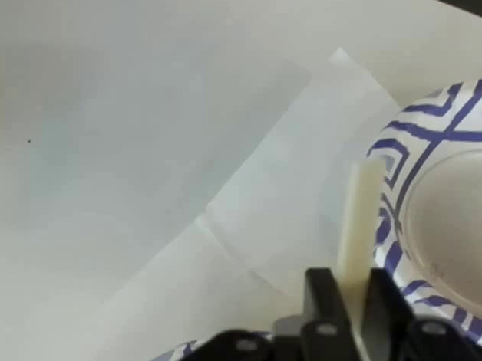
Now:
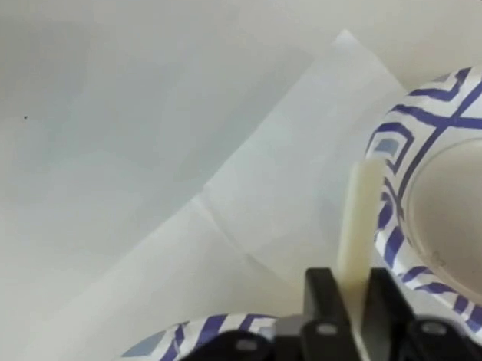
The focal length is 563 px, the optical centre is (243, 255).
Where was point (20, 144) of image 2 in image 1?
[25, 168]
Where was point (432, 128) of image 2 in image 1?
[426, 142]
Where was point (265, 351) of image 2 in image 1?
on the gripper
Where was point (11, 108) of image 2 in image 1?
[15, 132]
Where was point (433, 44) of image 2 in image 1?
[425, 59]
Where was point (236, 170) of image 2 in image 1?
[237, 189]
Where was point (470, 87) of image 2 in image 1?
[462, 102]
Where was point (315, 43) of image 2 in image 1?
[310, 61]
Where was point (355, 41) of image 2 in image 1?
[349, 59]
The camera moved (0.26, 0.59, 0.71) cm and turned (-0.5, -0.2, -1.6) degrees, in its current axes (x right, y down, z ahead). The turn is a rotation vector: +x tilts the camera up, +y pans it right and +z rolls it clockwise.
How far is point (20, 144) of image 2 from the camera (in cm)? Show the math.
Match in image 1: (25, 168)
Lens distortion: small
Without the rotation = (25, 168) rotated by (0.5, 0.2, 1.6) degrees = (30, 157)
Shift in y = 157 - 144 = 13 px
Pixels from centre = 157 - 255 = -98 px
Depth = (focal length * move down - pixels from centre * move ahead) / shift = (563 * 0.59 - (-98) * 0.71) / 13 = (332.17 - (-69.58)) / 13 = 401.75 / 13 = 30.9 cm
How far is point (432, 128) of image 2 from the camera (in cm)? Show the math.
Match in image 1: (426, 142)
Lens distortion: small
Without the rotation = (426, 142) rotated by (0.5, 0.2, 1.6) degrees = (432, 142)
Shift in y = 142 - 128 = 14 px
Pixels from centre = 142 - 255 = -113 px
Depth = (focal length * move down - pixels from centre * move ahead) / shift = (563 * 0.59 - (-113) * 0.71) / 14 = (332.17 - (-80.23)) / 14 = 412.4 / 14 = 29.5 cm
